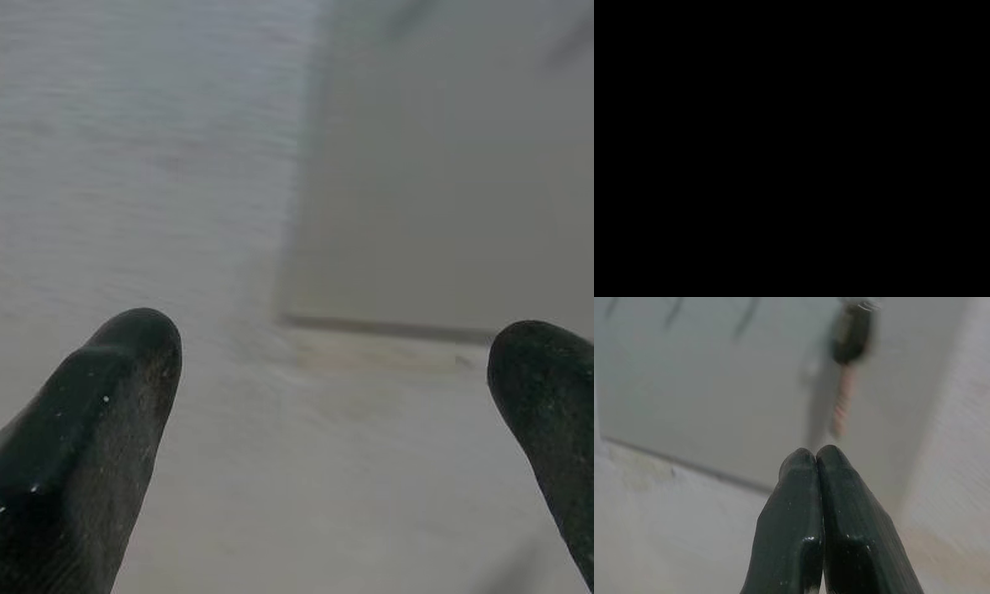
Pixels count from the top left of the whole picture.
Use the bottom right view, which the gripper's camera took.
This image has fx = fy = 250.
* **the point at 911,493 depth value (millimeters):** 166
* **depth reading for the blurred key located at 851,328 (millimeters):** 142
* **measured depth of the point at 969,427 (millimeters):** 145
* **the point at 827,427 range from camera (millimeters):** 165
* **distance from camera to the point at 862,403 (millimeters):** 154
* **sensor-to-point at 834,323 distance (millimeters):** 145
